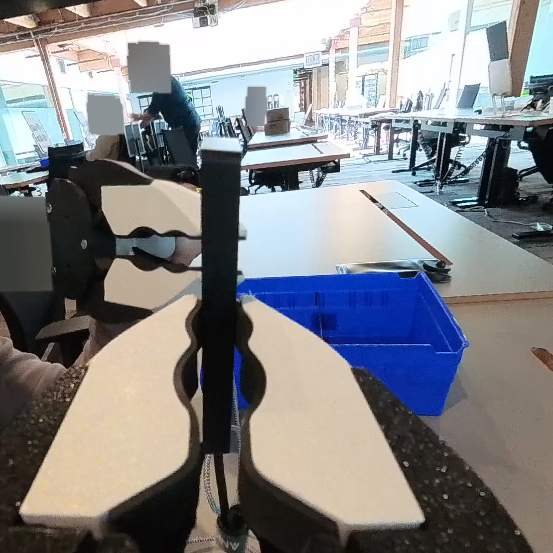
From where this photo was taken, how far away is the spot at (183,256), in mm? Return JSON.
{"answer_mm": 271}
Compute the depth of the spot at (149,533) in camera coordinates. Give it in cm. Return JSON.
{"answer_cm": 6}
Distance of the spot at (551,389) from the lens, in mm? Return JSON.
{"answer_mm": 523}
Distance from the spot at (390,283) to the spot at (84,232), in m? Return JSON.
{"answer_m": 0.49}
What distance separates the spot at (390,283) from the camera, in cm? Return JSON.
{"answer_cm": 63}
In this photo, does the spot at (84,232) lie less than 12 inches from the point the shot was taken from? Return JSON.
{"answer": true}
